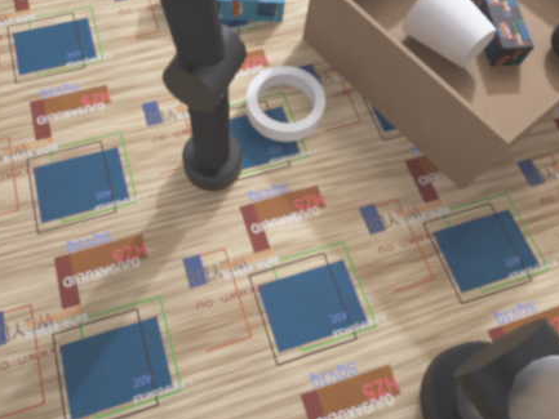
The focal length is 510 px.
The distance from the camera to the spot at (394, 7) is 75 centimetres.
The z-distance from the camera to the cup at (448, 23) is 65 centimetres.
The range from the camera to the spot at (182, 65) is 42 centimetres.
